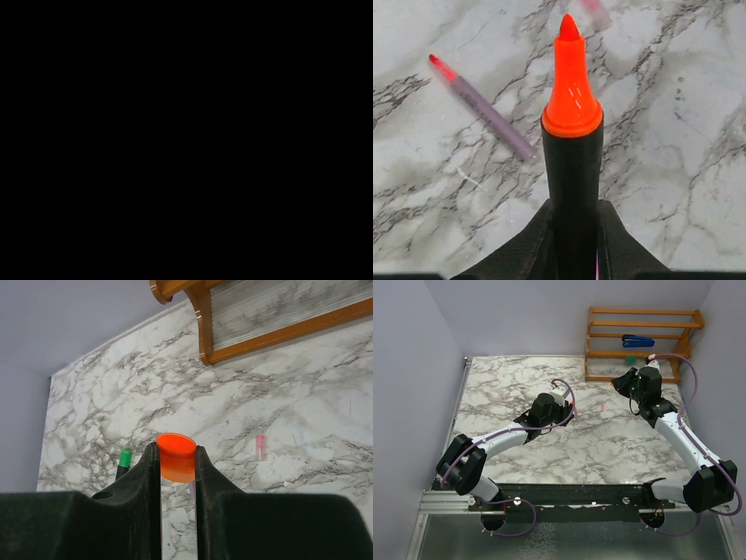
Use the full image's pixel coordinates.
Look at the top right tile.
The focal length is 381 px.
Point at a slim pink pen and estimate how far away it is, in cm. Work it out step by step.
Position in the image: (483, 105)
Edge pixels: (429, 55), (531, 158)
Size in the image = √((531 − 429)² + (158 − 55)²) = 145 px
Physical size ≈ 10.3 cm
Distance from the camera = focal length × physical size / size in the image = 381 × 10.3 / 145 = 27.1 cm
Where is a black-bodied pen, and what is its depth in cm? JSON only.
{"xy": [572, 167], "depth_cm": 9.9}
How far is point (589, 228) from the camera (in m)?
0.112
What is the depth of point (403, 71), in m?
0.265
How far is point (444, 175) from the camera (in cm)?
25.8
